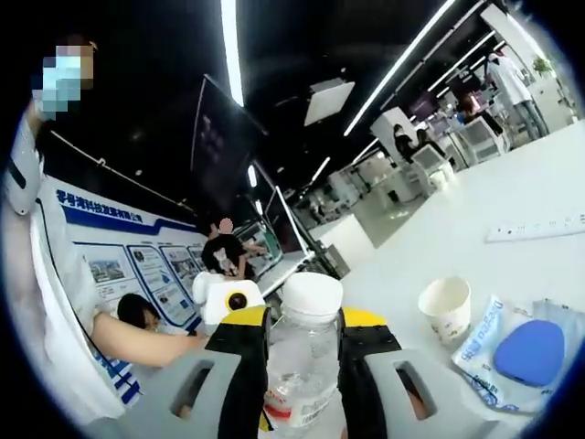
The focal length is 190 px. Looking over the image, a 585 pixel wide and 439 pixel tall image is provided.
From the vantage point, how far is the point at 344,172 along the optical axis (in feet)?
16.457

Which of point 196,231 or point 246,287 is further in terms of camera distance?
point 196,231

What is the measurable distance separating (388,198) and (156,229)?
4.896 m

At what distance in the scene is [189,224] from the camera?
428.2cm

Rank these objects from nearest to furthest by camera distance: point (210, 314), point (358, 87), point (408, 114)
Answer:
1. point (210, 314)
2. point (358, 87)
3. point (408, 114)

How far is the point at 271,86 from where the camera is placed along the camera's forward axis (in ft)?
7.309

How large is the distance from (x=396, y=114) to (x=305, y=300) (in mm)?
5541

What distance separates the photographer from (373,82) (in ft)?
10.503

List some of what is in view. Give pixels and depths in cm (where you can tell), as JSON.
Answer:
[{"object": "white cap", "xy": [313, 294], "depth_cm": 9.9}, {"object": "cup", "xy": [445, 306], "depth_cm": 18.5}, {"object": "bottle", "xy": [302, 366]}]

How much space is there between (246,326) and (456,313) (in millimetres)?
210

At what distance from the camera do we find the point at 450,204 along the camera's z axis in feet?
1.789

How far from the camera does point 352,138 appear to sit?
5083 millimetres

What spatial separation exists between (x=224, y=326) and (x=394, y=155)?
5.241 metres

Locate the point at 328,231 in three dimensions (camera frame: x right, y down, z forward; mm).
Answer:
(287, 97, 2054)

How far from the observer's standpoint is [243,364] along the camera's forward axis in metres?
0.052

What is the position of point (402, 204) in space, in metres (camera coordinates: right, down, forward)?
(2.237, -0.408, 3.864)

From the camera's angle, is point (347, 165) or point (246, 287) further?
point (347, 165)

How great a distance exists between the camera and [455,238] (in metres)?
0.369
